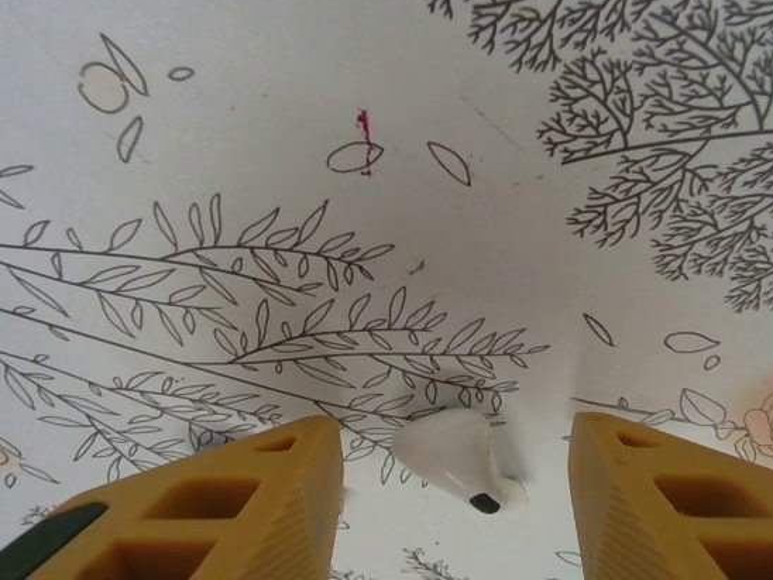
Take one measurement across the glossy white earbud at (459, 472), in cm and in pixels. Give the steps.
Physical size: about 1.8 cm
Endpoints: (429, 416), (480, 511)
Apparent size = sqrt((480 - 429)^2 + (511 - 416)^2) = 108 px
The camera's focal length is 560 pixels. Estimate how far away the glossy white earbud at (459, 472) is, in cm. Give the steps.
Depth = focal length * physical size / apparent size = 560 * 1.8 / 108 = 9.3 cm
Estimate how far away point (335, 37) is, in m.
0.062
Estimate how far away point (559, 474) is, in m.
0.108
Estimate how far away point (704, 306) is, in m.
0.084
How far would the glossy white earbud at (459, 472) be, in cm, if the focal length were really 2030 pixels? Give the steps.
Depth = focal length * physical size / apparent size = 2030 * 1.8 / 108 = 33.8 cm
